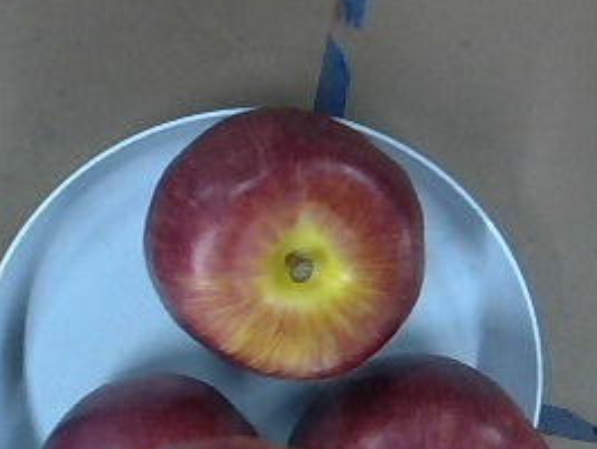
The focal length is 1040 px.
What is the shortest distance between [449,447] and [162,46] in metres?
0.152

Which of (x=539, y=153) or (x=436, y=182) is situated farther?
(x=539, y=153)

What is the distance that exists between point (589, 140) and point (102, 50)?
16.1cm

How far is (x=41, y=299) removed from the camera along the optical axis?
1.120ft

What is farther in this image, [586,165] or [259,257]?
[586,165]

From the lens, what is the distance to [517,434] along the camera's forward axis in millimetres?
305

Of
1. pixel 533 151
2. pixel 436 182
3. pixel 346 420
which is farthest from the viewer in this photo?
pixel 533 151

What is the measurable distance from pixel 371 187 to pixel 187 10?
0.314 ft

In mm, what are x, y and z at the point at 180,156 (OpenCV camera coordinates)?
(-33, -19, 291)

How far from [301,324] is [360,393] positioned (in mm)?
43

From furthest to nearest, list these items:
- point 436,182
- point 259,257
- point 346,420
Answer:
point 436,182 > point 346,420 > point 259,257

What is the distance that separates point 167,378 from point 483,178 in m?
0.123

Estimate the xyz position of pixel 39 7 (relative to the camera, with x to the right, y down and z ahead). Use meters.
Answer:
(-0.083, -0.070, 0.328)

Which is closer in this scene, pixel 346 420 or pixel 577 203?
pixel 346 420

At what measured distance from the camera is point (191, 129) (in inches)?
12.67

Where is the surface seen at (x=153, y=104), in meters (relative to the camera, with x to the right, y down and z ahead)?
(-0.047, -0.039, 0.339)

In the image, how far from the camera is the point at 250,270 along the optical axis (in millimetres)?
277

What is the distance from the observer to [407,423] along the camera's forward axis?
30.0 cm

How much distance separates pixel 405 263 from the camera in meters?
0.287

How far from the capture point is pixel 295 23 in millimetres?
339

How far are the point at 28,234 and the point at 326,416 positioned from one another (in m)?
0.108

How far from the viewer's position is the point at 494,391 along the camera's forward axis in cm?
31.6

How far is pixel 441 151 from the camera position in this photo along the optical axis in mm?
353
